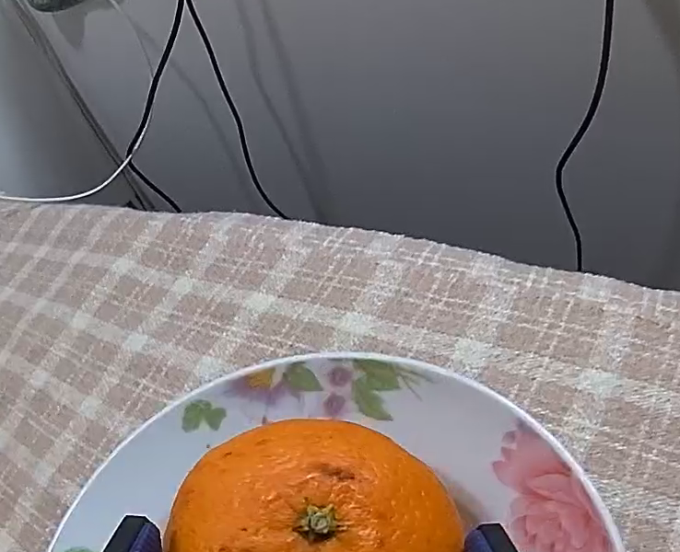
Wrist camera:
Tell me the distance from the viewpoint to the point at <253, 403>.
Somewhere near 17.7cm.
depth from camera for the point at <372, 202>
About 46.5cm from the camera.
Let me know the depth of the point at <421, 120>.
37.9cm or so.
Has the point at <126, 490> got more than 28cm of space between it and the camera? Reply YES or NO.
NO
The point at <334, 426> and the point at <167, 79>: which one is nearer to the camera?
Going with the point at <334, 426>.
